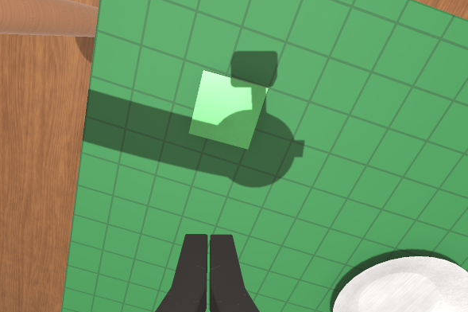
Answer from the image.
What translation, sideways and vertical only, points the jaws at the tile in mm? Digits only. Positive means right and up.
+20, +18
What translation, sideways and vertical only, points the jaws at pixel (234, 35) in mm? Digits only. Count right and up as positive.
+27, +97
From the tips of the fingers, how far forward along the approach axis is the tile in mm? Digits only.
238
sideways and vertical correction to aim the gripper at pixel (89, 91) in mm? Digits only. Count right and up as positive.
-146, +36
